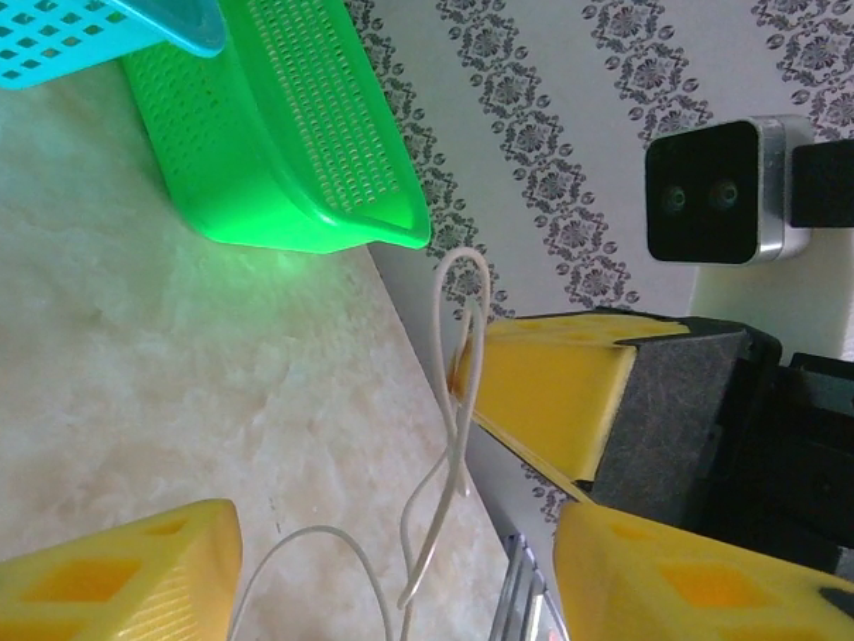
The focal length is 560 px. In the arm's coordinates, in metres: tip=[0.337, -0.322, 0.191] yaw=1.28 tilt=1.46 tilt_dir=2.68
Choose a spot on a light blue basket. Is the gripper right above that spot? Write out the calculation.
Light blue basket: pixel (21, 36)
Going straight down, the gripper lands: left of the picture
Error right in the picture: about -0.117 m (measured parallel to the ground, though from here the point appears right of the landing spot)
Error up in the picture: about 0.201 m
Picture right, in the arm's axes = (cos(yaw), sin(yaw)) = (cos(1.28), sin(1.28)) = (0.287, 0.958)
Picture up, in the arm's axes = (-sin(yaw), cos(yaw)) = (-0.958, 0.287)
Move = error right * picture right + error up * picture up = -0.117 * (0.287, 0.958) + 0.201 * (-0.958, 0.287) = (-0.226, -0.054) m
New position = tip + move = (0.337, -0.322) + (-0.226, -0.054) = (0.111, -0.376) m
Length of the move = sqrt((-0.226)^2 + (-0.054)^2) = 0.232 m
Lined up (within 0.02 m)? 0.232 >= 0.02, so no
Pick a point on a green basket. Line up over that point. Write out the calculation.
Green basket: pixel (281, 151)
Going straight down, the gripper lands: left of the picture
Error right in the picture: about -0.014 m (measured parallel to the ground, though from here the point appears right of the landing spot)
Error up in the picture: about 0.232 m
Picture right, in the arm's axes = (cos(yaw), sin(yaw)) = (cos(1.28), sin(1.28)) = (0.287, 0.958)
Picture up, in the arm's axes = (-sin(yaw), cos(yaw)) = (-0.958, 0.287)
Move = error right * picture right + error up * picture up = -0.014 * (0.287, 0.958) + 0.232 * (-0.958, 0.287) = (-0.226, 0.053) m
New position = tip + move = (0.337, -0.322) + (-0.226, 0.053) = (0.111, -0.269) m
Length of the move = sqrt((-0.226)^2 + 0.053^2) = 0.232 m
Lined up to begin with (within 0.02 m)? 0.232 >= 0.02, so no
